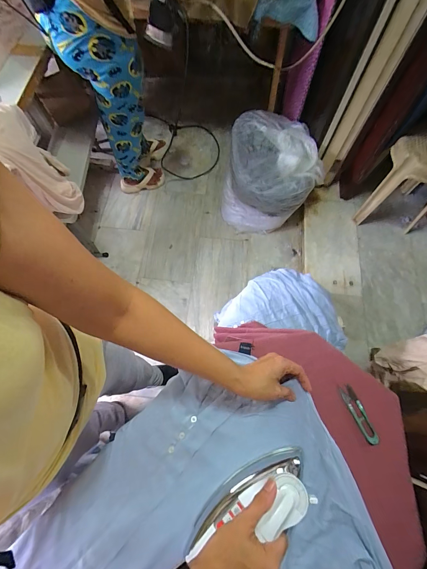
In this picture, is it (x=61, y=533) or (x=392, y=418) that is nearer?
(x=61, y=533)

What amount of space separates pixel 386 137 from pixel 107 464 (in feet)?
5.597

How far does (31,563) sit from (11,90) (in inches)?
58.18

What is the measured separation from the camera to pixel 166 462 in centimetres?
46.7

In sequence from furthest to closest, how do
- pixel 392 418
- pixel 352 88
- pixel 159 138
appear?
pixel 159 138 → pixel 352 88 → pixel 392 418

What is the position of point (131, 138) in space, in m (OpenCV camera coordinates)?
(-0.401, -0.713, 1.331)

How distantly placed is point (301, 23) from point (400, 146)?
72.1 cm

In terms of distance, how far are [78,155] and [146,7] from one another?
0.672 m

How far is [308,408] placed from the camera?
47.8 centimetres

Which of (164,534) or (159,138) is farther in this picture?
(159,138)

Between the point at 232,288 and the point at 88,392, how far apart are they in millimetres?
1106

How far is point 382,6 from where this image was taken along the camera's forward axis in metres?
0.900

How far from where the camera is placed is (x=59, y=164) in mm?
1047

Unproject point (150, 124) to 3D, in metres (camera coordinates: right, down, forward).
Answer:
(-0.432, -1.090, 1.859)

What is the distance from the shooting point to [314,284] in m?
0.909

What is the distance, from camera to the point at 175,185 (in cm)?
173.1

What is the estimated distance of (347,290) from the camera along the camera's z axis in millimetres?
1422

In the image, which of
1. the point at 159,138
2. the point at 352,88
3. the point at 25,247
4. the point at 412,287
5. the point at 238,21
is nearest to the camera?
the point at 25,247

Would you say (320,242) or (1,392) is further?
(320,242)

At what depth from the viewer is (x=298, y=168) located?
1410mm

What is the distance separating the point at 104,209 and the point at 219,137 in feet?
2.767

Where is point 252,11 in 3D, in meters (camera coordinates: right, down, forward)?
(0.167, -1.179, 1.180)

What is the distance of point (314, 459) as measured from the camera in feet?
1.489
